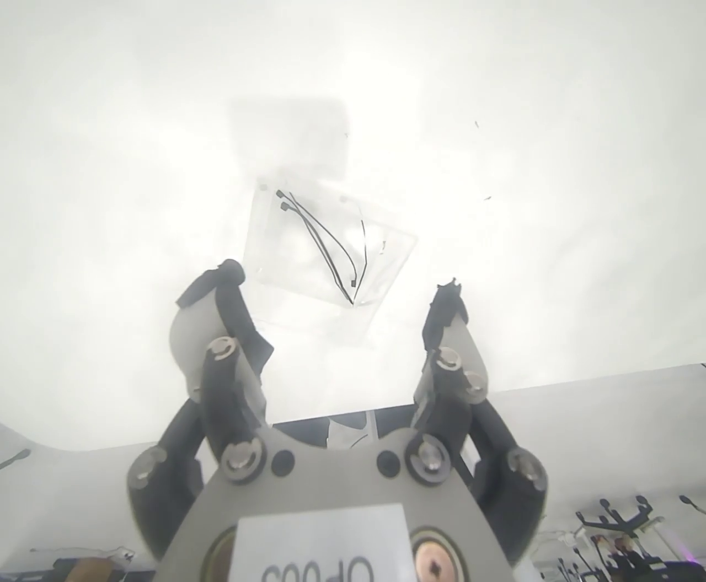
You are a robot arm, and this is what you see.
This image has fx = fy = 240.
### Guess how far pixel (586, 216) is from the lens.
17.8 centimeters.

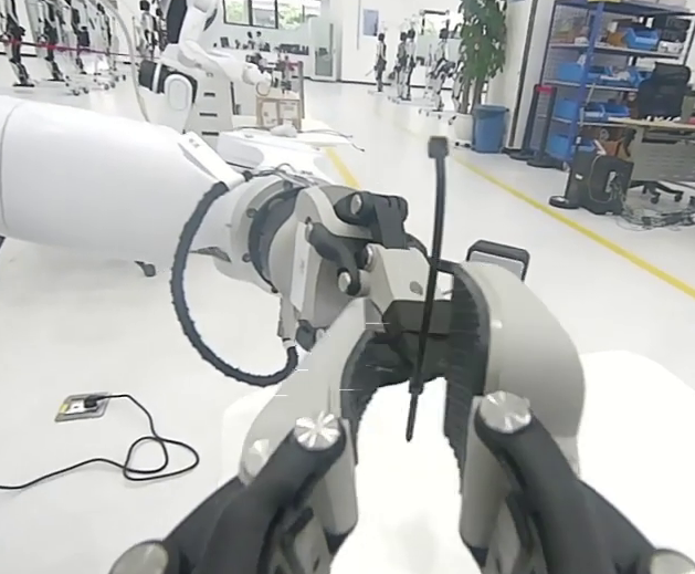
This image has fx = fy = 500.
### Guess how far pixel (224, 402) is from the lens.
165.1 centimeters.

